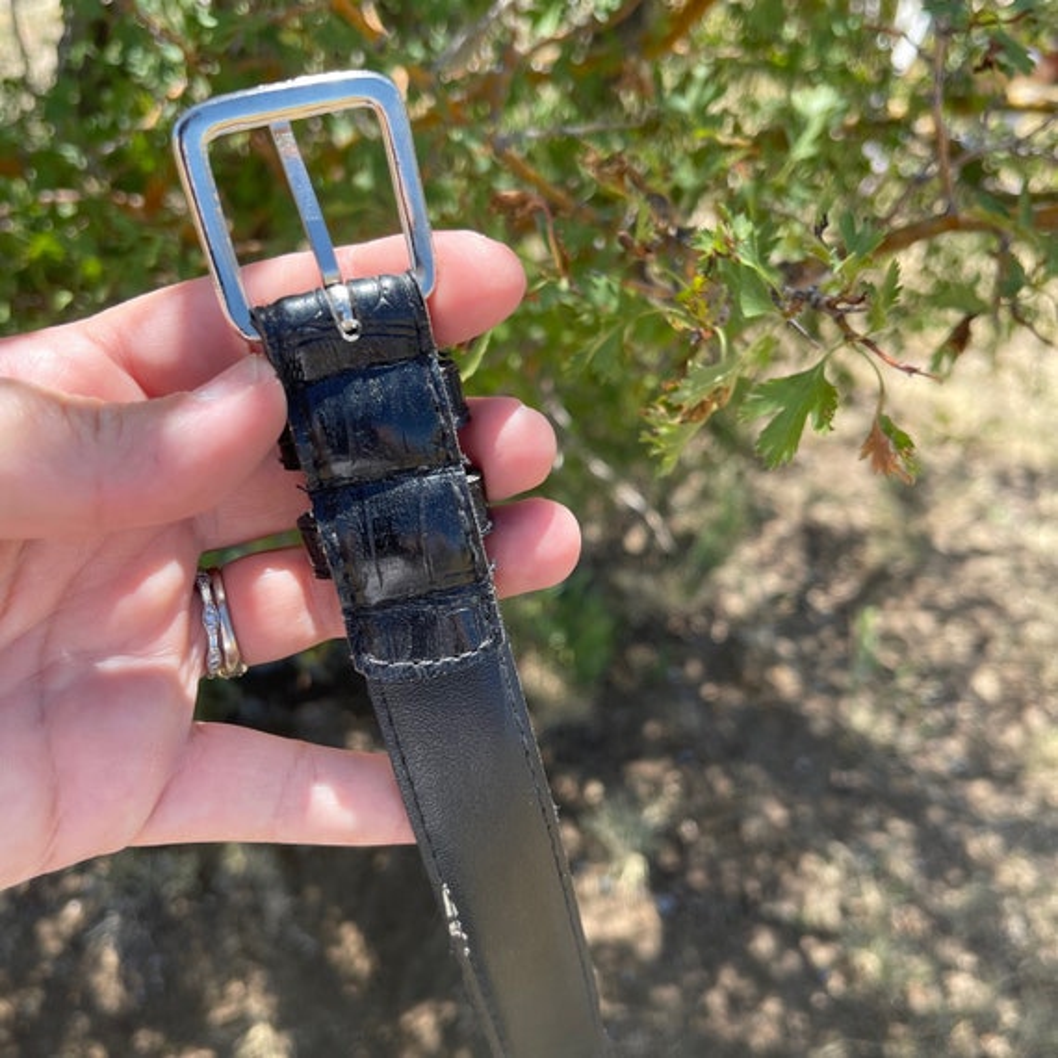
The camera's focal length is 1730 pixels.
- What is the true 3D distance from the silver belt buckle @ (x=299, y=180) to the point at (x=283, y=771)? Answer in cm.
= 12.9
- What's the depth to the silver ring @ (x=218, y=628)? Answer in cm.
= 35.1
- Need depth of the silver belt buckle from the camera. Answer in cm.
= 28.5
- Distance from the silver ring @ (x=218, y=628) to the point at (x=56, y=769)? Answer in cm.
= 4.2
- The point at (x=283, y=771): less than 16 cm from camera? Return a boolean.
= false
- Next: the point at (x=886, y=813) or the point at (x=333, y=466), which is closer to the camera?
= point at (x=333, y=466)
- The point at (x=56, y=769) — depth? Answer in cm.
= 33.4
